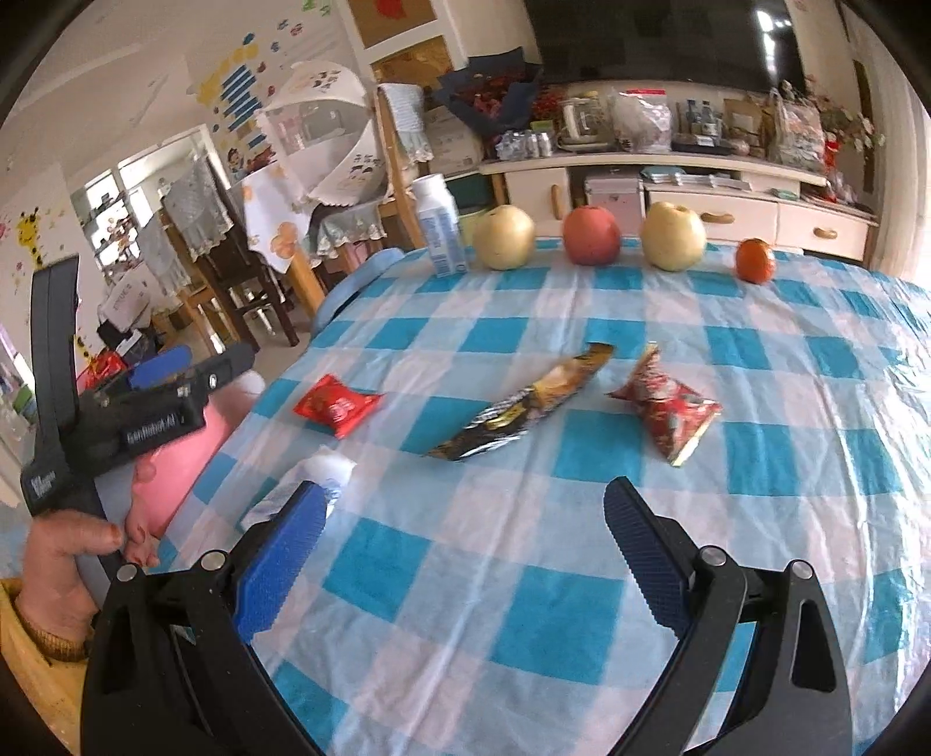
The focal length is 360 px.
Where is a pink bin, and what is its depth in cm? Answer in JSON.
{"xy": [181, 454], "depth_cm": 27.2}
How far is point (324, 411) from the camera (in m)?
0.279
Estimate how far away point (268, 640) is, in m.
0.157
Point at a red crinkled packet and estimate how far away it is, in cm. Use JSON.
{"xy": [667, 410], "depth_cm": 19.4}
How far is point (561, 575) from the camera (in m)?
0.162
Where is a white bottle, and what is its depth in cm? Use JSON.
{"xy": [441, 230], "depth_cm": 42.1}
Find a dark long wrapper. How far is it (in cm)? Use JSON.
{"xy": [527, 410], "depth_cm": 24.1}
